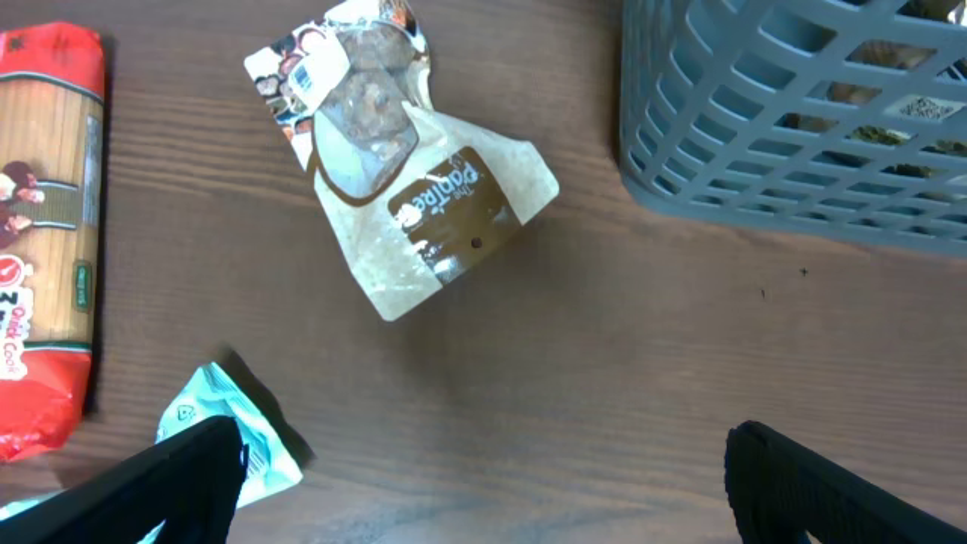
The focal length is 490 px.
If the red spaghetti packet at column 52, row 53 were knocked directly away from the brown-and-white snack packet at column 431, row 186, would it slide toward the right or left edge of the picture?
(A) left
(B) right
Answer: (A)
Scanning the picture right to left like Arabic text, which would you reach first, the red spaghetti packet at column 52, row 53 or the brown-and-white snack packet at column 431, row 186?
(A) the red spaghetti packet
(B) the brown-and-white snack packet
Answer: (B)
